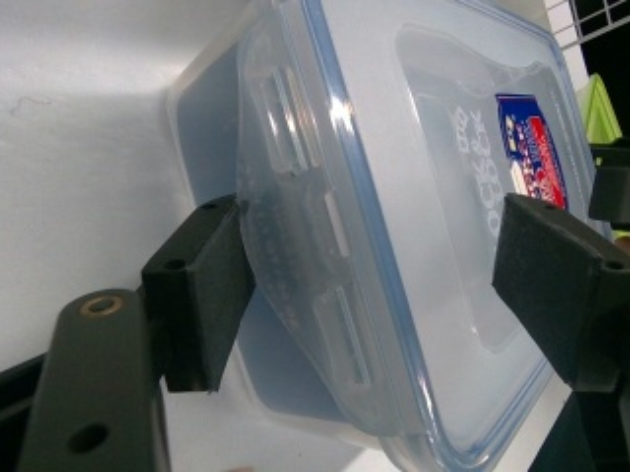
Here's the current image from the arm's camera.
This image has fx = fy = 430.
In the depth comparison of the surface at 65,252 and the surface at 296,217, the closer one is the surface at 296,217.
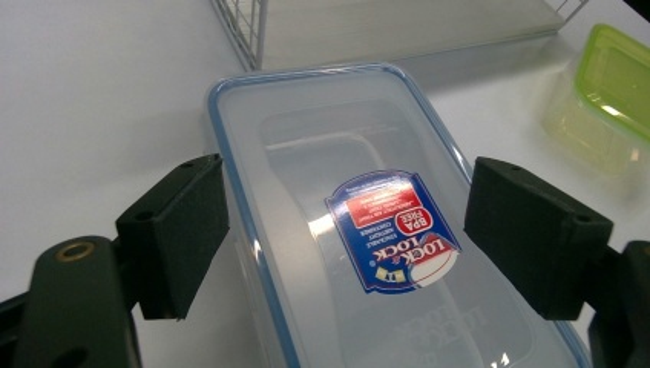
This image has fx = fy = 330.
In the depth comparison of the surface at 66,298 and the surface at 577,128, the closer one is the surface at 66,298.
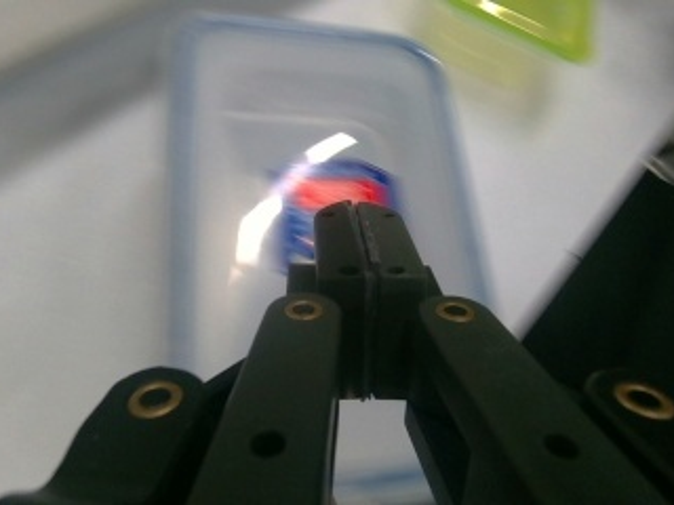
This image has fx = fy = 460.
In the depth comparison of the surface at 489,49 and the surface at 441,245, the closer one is the surface at 441,245.
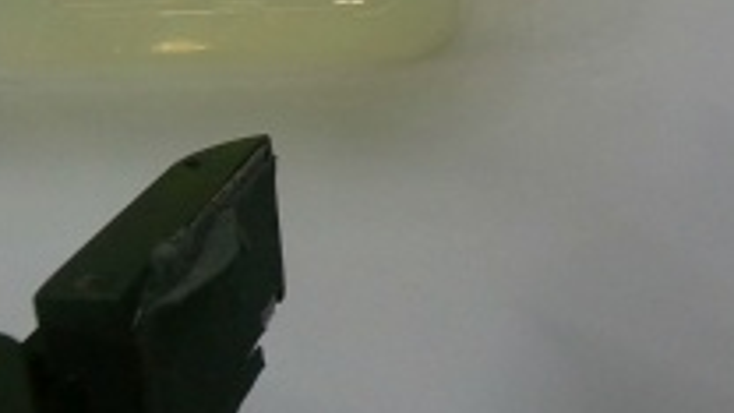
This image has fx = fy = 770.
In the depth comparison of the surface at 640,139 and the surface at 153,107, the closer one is the surface at 640,139.
